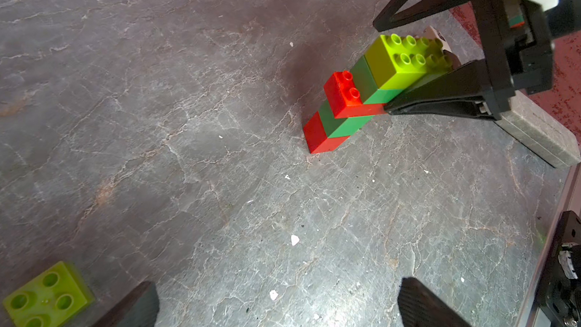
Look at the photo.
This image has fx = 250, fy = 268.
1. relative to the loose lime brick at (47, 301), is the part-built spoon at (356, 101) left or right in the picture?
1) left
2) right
2
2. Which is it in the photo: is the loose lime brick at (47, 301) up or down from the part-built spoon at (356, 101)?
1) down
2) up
1
